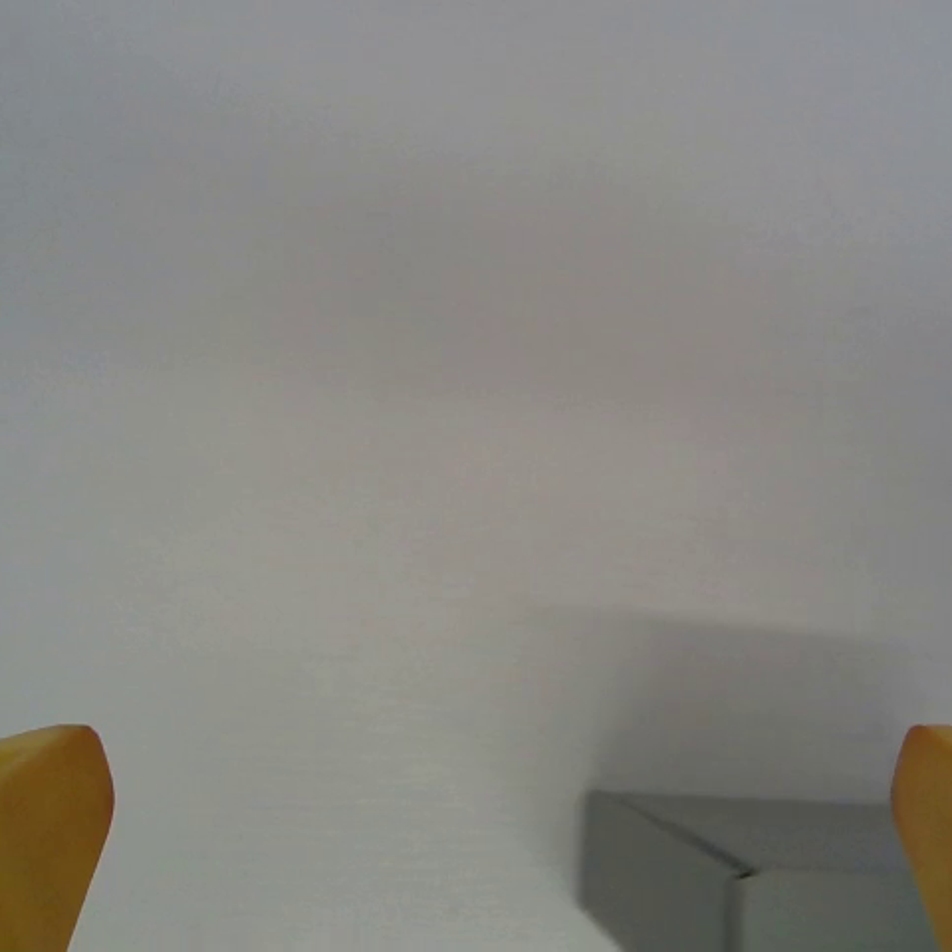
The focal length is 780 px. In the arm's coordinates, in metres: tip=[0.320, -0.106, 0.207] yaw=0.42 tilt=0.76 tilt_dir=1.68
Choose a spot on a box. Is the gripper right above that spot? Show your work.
Box: at (764, 883)
Going straight down, the gripper lands at: (364, 710)
Gap right in the picture ≈ 0.081 m
Gap up in the picture ≈ -0.036 m
Picture right, in the arm's axes = (cos(yaw), sin(yaw)) = (cos(0.42), sin(0.42)) = (0.913, 0.408)
Picture up, in the arm's axes = (-sin(yaw), cos(yaw)) = (-0.408, 0.913)
Move = gap right · picture right + gap up · picture up = 0.081 · (0.913, 0.408) + (-0.036) · (-0.408, 0.913) = (0.089, 0.000) m
Goal = tip + move = (0.320, -0.106) + (0.089, 0.000) = (0.409, -0.106) m
Distance to move = √(0.089² + 0.000²) = 0.089 m
Lined up (within 0.02 m)? 0.089 ≥ 0.02, so no
